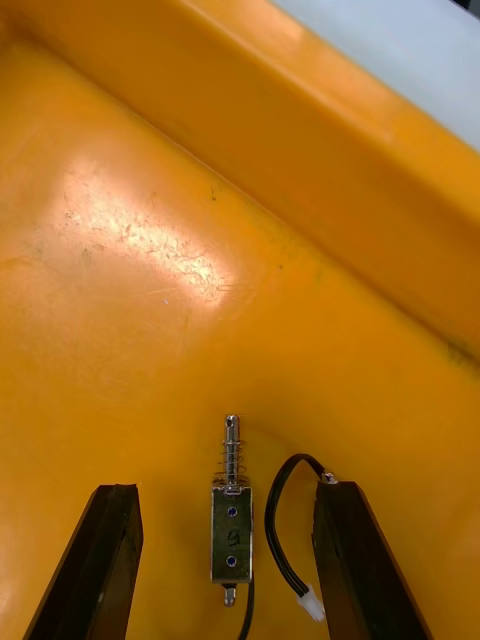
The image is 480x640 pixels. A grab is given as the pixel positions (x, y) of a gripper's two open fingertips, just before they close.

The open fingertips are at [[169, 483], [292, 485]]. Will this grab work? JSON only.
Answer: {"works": true}

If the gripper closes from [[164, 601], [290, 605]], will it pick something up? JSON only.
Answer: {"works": false, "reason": "misses"}

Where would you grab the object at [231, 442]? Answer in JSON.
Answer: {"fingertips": [[180, 491], [280, 489]]}

